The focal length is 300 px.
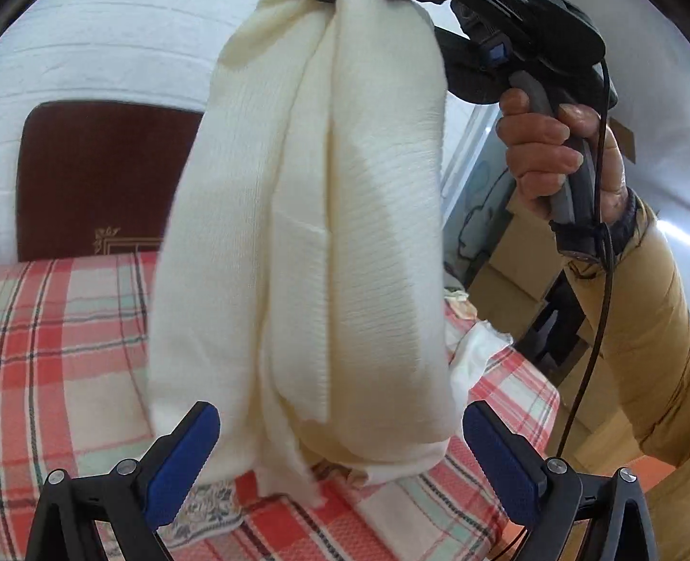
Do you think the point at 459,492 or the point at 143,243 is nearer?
the point at 459,492

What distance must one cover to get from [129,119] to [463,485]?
67.8cm

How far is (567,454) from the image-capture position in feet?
3.144

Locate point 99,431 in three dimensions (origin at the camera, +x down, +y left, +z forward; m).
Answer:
(0.122, 0.211, 0.161)

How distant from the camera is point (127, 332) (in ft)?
0.885

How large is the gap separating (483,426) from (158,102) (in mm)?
551

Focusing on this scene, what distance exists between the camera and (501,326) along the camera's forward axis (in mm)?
1251

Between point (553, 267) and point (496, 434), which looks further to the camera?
point (553, 267)

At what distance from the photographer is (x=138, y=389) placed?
0.717 feet

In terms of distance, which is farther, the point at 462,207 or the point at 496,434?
the point at 462,207

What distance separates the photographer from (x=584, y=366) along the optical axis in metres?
1.024

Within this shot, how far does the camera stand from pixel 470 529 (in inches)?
7.80

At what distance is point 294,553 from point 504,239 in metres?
1.420

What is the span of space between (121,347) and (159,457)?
0.887 ft

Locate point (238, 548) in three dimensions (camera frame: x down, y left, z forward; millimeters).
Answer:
(189, 77, 135)

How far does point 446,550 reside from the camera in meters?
0.173

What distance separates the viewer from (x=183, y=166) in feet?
1.391

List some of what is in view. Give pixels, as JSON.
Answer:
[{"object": "cream ribbed garment", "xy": [320, 231]}]
